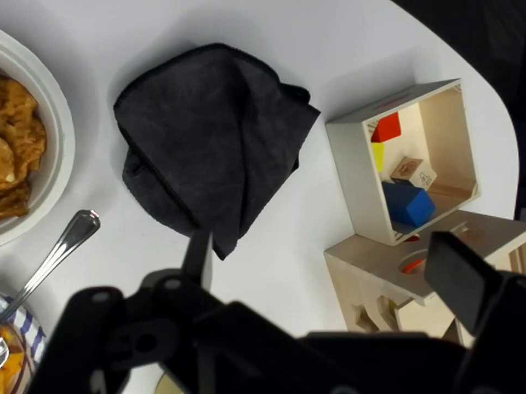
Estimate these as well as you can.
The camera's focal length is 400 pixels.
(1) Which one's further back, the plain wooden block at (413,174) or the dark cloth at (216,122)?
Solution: The plain wooden block.
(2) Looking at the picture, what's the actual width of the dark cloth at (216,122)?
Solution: Roughly 15.2 centimetres.
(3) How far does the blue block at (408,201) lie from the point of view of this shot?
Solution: Roughly 40.6 centimetres.
